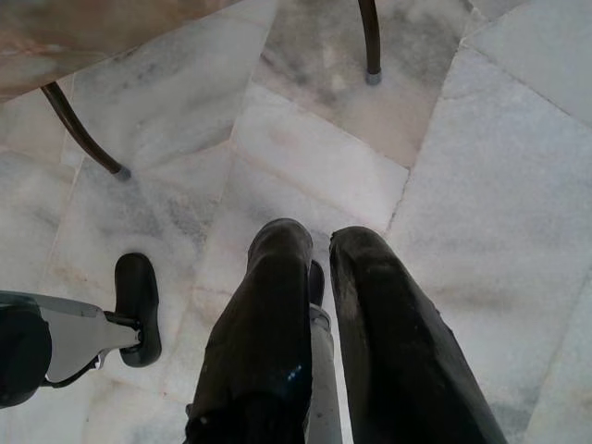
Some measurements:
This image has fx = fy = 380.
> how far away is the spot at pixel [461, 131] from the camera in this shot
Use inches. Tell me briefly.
The depth of the spot at pixel [461, 131] is 25 inches.
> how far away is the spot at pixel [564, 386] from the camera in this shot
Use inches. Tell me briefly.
The depth of the spot at pixel [564, 386] is 24 inches.
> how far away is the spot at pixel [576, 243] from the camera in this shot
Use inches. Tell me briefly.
The depth of the spot at pixel [576, 243] is 24 inches.
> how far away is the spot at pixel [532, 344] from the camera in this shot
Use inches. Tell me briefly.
The depth of the spot at pixel [532, 344] is 24 inches.
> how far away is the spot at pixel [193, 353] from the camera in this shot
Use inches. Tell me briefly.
The depth of the spot at pixel [193, 353] is 26 inches.
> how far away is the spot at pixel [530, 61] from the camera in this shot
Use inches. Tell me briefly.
The depth of the spot at pixel [530, 61] is 25 inches.
